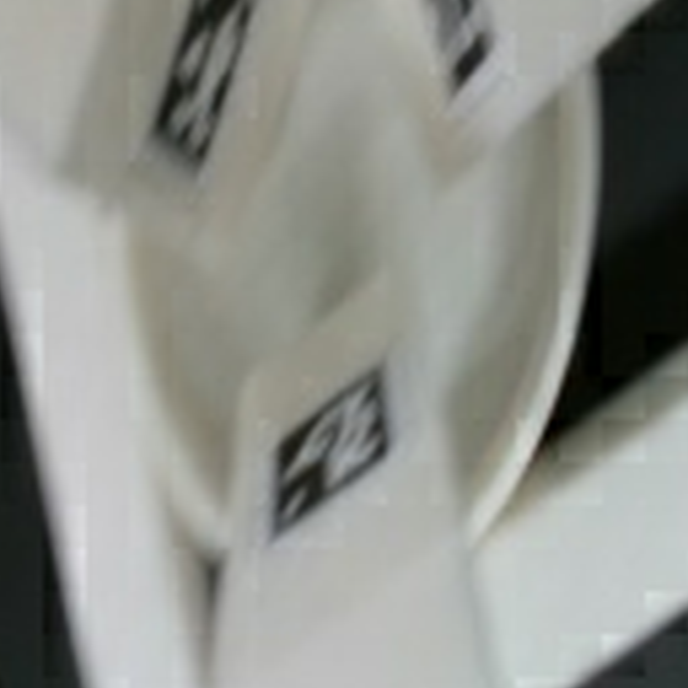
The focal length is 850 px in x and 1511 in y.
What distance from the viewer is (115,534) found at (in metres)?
0.180

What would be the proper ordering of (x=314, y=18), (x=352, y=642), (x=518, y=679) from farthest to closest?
(x=314, y=18) > (x=518, y=679) > (x=352, y=642)

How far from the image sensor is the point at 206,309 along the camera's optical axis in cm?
20.0

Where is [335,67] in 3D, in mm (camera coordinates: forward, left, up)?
(196, 2, 36)

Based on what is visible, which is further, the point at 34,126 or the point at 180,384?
the point at 180,384

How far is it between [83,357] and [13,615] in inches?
2.20

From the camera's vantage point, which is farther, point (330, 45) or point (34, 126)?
point (330, 45)

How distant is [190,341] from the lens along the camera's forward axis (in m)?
0.200

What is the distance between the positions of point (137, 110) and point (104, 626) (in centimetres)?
7.5

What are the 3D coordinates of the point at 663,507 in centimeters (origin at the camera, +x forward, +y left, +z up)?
(17.3, -6.3, -1.8)

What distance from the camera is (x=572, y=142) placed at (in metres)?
0.177

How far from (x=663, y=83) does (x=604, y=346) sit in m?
0.037

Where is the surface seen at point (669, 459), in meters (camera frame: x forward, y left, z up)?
(0.173, -0.064, -0.013)

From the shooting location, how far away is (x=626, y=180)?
0.200 m

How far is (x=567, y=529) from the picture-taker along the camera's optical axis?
0.174 metres

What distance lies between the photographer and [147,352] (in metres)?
0.185

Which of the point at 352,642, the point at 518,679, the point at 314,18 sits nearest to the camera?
the point at 352,642

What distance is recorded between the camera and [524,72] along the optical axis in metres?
0.129

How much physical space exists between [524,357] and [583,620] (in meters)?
0.034

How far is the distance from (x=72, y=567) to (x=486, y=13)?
0.357ft

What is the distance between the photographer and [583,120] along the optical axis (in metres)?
0.174

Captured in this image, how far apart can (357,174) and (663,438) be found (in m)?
0.073

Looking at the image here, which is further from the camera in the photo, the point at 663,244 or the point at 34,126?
the point at 663,244
